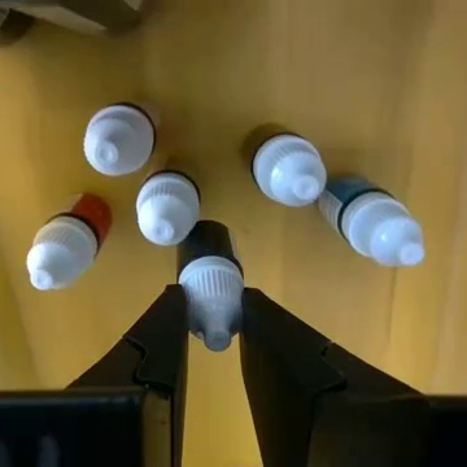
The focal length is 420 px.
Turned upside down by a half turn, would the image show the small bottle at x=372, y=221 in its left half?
yes

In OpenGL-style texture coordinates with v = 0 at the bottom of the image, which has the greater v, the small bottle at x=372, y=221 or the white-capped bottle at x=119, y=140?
the white-capped bottle

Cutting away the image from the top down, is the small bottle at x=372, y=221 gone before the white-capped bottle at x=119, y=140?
no

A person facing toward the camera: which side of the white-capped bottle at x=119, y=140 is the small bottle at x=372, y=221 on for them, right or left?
left

